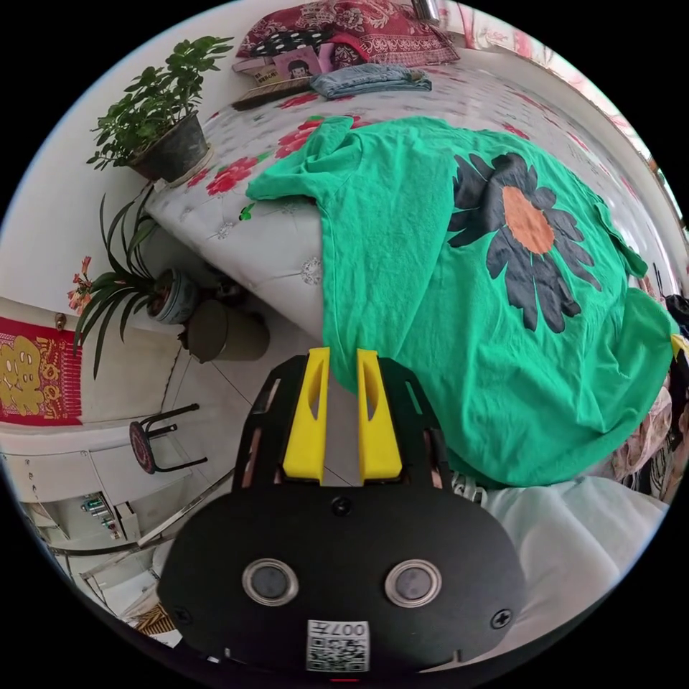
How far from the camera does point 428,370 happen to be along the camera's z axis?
0.204 metres

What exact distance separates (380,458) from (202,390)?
1769mm

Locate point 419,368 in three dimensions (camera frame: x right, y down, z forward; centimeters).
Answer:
(7.7, 2.0, 20.6)

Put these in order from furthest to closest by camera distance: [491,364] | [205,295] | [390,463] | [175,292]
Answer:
[205,295] → [175,292] → [491,364] → [390,463]

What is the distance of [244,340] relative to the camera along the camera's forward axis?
0.999m

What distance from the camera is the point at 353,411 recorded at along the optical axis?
1119 mm

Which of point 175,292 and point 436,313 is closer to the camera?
point 436,313

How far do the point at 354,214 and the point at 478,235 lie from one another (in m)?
0.166

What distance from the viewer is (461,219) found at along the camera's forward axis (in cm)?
21.2

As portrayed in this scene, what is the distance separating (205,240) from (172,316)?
758mm

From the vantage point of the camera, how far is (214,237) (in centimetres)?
29.3

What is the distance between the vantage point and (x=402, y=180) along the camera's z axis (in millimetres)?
227

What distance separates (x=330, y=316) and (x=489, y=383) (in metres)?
0.193

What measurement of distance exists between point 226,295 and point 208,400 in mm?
840

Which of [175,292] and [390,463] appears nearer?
[390,463]

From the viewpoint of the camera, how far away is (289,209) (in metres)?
0.261

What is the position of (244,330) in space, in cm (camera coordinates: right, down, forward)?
(-54.7, -10.0, 99.3)

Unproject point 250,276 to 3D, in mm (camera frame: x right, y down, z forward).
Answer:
(-148, -111, 276)

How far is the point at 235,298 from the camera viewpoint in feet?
3.985

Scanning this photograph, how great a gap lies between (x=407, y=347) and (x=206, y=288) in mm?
1311

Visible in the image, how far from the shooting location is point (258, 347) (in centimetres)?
115.7

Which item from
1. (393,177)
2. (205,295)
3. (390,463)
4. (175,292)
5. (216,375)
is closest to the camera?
(390,463)

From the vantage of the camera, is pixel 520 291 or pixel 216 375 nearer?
pixel 520 291
